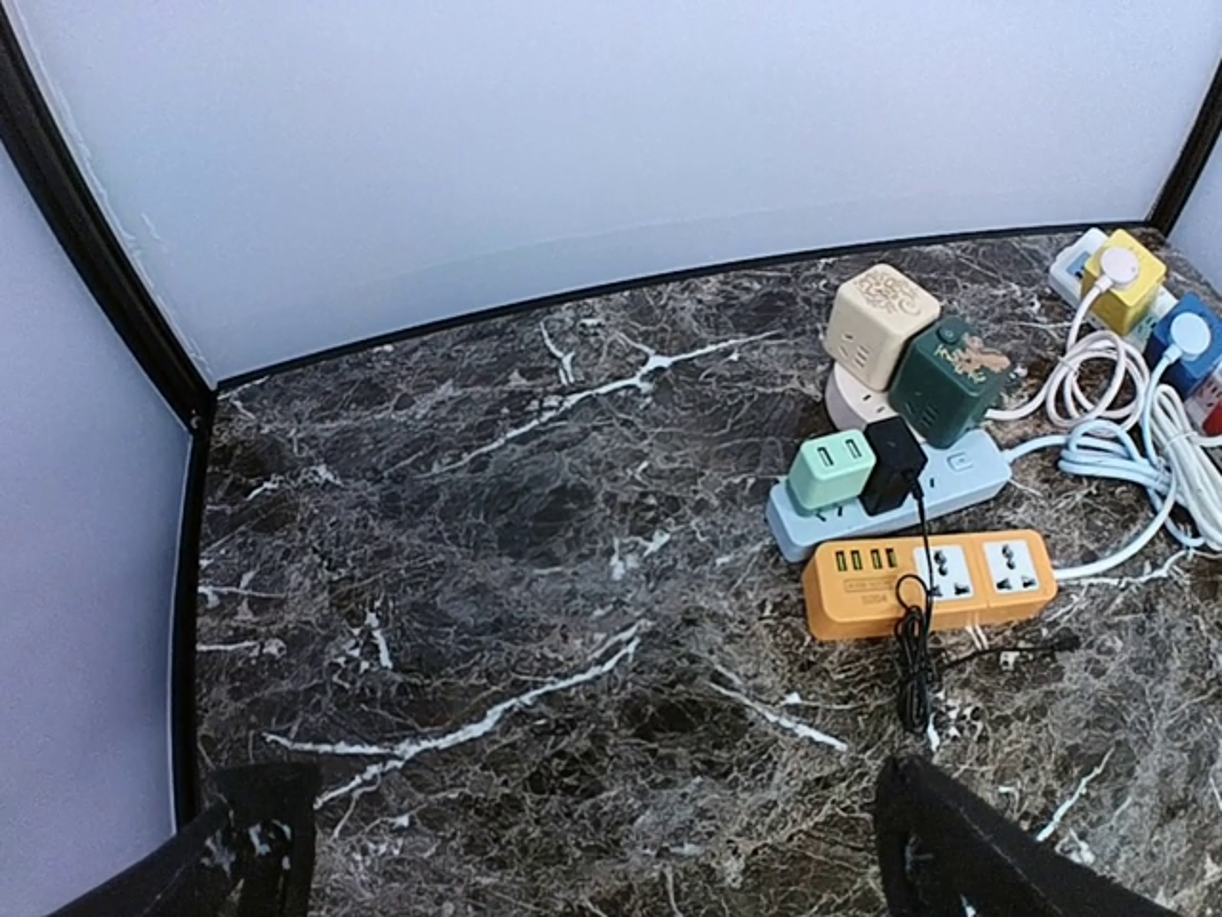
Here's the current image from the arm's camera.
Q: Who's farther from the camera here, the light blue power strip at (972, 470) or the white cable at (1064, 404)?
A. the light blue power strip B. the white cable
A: B
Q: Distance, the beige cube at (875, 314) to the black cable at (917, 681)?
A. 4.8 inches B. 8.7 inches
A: B
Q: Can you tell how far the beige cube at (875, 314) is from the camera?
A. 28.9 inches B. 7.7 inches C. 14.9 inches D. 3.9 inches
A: C
